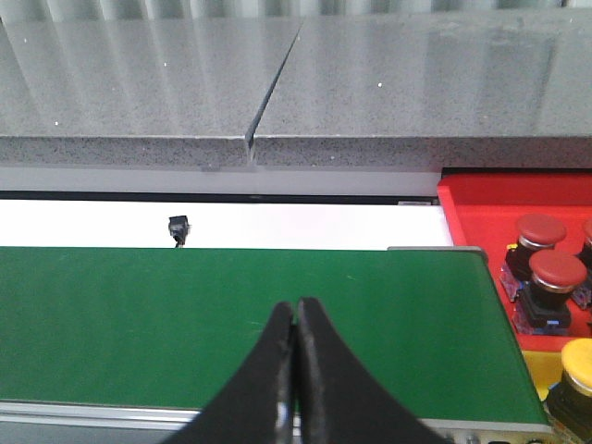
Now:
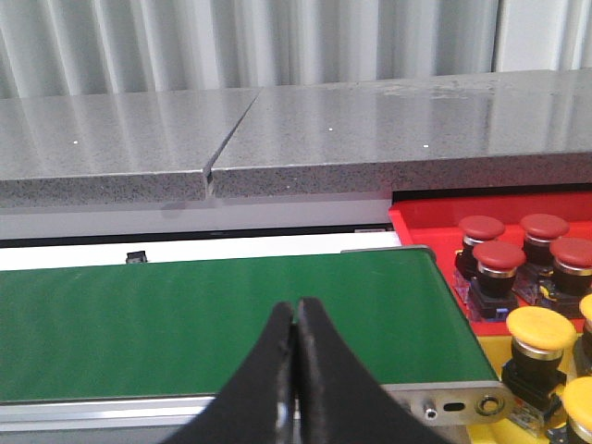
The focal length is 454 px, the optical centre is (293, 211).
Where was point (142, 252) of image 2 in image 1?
[184, 218]
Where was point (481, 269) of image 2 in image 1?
[536, 280]
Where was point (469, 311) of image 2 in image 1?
[516, 313]
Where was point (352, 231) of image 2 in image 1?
[396, 203]
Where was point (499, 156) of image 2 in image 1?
[566, 137]
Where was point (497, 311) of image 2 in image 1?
[547, 322]
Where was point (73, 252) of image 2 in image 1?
[117, 210]
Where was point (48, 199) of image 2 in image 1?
[91, 157]
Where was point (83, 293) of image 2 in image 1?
[132, 279]
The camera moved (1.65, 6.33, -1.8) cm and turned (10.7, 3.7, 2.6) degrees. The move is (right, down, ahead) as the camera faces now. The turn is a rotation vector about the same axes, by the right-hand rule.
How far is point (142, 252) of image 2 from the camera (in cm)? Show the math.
In image 1: (184, 218)
Lens distortion: small
Without the rotation = (184, 218) rotated by (-10.7, -3.7, -2.6) degrees = (152, 311)
Disparity in y = 311 − 252 = 59 px
Pixels from centre = 311 − 211 = 100 px
Depth = (focal length × move down − pixels from centre × move ahead) / disparity = (454 × 6.33 − 100 × (-1.8)) / 59 = (2873.82 − (-180)) / 59 = 3053.82 / 59 = 51.8 cm
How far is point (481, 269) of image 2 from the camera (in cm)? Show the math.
In image 1: (536, 280)
Lens distortion: small
Without the rotation = (536, 280) rotated by (-10.7, -3.7, -2.6) degrees = (514, 356)
Disparity in y = 356 − 269 = 87 px
Pixels from centre = 356 − 211 = 145 px
Depth = (focal length × move down − pixels from centre × move ahead) / disparity = (454 × 6.33 − 145 × (-1.8)) / 87 = (2873.82 − (-261)) / 87 = 3134.82 / 87 = 36.0 cm
